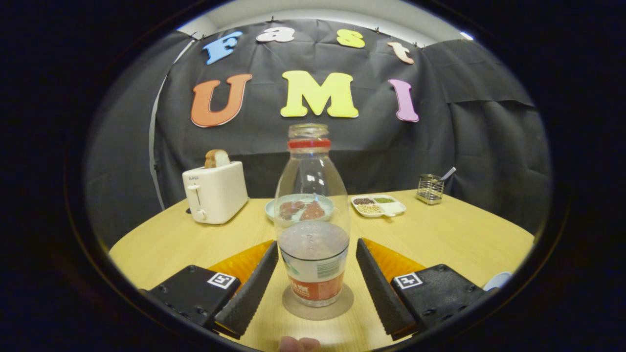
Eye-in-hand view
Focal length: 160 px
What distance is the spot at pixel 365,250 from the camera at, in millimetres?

118 millimetres

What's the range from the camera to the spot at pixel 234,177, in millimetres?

427 millimetres

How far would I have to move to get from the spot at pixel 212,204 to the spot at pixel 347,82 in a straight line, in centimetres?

77.4 centimetres

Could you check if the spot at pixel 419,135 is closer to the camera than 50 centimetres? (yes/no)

no

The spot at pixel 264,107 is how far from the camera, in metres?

0.565 metres

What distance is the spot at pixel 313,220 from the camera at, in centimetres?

9.9 centimetres

